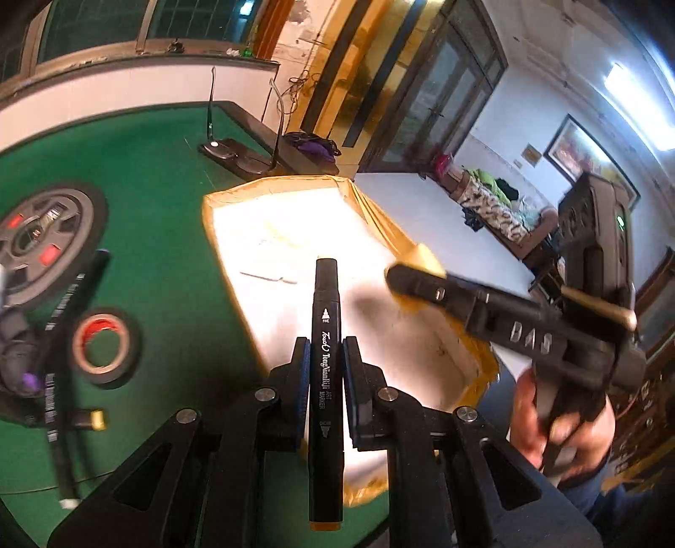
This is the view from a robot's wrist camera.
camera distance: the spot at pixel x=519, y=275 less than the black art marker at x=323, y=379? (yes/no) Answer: no
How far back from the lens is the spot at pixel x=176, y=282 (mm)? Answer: about 203 mm
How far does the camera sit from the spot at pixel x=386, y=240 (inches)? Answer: about 11.7 in
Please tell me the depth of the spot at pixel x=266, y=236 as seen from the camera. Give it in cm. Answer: about 24.9 cm
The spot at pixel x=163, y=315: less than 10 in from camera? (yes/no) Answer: yes
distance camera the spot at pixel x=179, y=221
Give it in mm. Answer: about 249 mm
